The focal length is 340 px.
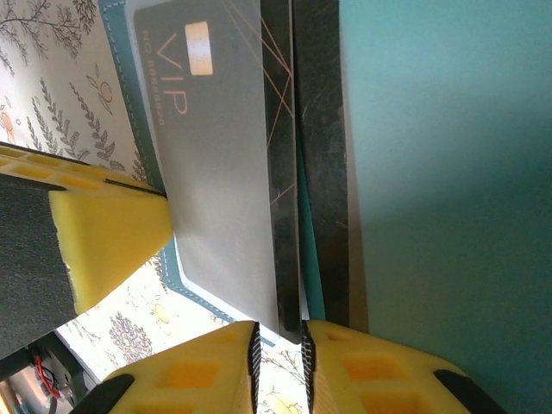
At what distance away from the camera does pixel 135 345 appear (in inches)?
7.66

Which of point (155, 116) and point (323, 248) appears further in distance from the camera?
point (155, 116)

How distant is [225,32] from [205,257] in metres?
0.069

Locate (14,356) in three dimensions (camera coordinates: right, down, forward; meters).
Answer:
(-0.251, 0.142, 0.316)

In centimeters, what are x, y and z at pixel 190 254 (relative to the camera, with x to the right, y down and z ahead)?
(-3.1, 1.7, 11.9)

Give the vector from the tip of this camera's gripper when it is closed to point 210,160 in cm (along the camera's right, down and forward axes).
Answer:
(-2.0, -4.8, 0.0)

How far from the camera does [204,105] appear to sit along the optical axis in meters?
0.088

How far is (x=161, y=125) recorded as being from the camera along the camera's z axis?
0.344 ft

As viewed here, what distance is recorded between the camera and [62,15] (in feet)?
0.416

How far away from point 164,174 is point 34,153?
0.150 ft

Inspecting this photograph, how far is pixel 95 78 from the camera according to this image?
0.127 meters

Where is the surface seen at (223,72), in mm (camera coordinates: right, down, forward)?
(-13, -32, 80)

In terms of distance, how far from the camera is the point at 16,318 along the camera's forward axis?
0.086 meters

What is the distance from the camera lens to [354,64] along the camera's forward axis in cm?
6.0

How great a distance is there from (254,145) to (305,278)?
0.035m

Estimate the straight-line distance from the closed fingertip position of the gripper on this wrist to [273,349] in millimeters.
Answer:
26

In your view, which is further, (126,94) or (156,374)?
(126,94)

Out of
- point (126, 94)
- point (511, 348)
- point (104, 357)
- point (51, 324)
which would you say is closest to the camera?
point (511, 348)

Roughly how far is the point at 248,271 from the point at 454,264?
55 mm

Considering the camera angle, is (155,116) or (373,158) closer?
(373,158)

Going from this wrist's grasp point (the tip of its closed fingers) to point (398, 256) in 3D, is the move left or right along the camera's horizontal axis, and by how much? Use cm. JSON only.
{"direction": "right", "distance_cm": 2.3}

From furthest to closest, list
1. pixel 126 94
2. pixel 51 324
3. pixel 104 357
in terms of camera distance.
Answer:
1. pixel 104 357
2. pixel 126 94
3. pixel 51 324

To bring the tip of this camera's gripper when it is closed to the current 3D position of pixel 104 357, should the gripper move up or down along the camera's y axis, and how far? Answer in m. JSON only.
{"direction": "down", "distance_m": 0.073}

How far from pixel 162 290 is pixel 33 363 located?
29.4 cm

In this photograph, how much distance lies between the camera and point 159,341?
171mm

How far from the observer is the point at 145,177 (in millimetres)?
128

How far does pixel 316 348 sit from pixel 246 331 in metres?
0.018
